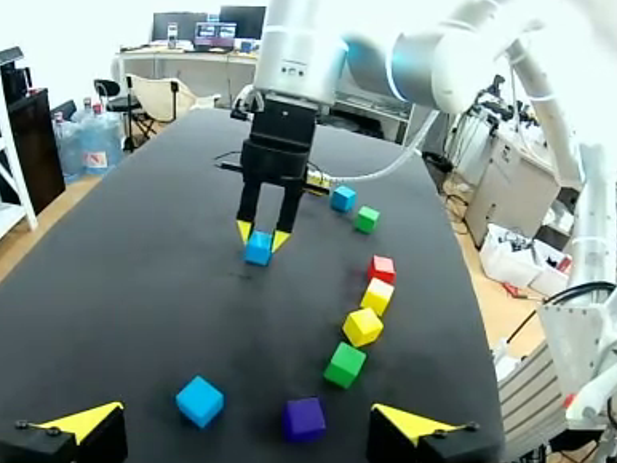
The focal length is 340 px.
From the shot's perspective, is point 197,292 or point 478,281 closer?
point 197,292

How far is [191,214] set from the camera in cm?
50.4

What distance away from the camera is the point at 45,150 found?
147.6 centimetres

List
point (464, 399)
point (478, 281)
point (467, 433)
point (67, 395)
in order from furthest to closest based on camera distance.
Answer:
point (478, 281) > point (464, 399) > point (67, 395) > point (467, 433)

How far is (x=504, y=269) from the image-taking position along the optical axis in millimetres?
1870

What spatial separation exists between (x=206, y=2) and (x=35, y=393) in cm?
374.6

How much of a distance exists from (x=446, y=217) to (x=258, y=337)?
0.501m

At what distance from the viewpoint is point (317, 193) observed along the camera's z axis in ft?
2.047

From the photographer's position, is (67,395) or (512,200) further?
(512,200)

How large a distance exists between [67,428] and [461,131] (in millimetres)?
3123

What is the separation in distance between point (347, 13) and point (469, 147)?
2688 mm

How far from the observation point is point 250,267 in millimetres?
435

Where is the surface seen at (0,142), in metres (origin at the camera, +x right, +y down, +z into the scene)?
(-1.384, -0.507, 1.048)

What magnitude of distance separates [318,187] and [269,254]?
213mm

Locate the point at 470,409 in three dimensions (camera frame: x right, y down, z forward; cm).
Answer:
(20.4, 19.6, 32.6)

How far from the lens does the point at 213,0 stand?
2820mm

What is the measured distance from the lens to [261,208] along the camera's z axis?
552 mm

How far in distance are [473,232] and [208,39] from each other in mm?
2545

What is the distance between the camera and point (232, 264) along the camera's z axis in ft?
1.420

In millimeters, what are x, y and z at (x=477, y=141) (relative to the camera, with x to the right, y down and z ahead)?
(1400, -777, 2461)

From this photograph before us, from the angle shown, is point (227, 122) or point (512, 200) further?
point (512, 200)

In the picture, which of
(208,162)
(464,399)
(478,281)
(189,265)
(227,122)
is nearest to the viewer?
(464,399)

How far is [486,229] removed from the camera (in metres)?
2.048
